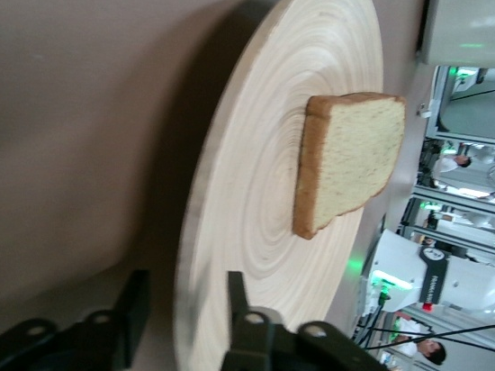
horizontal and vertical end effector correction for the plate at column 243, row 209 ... 2.9 cm to the right, 3.0 cm up
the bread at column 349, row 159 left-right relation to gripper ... right
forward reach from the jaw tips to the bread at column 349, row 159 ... 11.5 cm
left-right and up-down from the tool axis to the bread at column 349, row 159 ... 12.0 cm to the right, 5.2 cm up
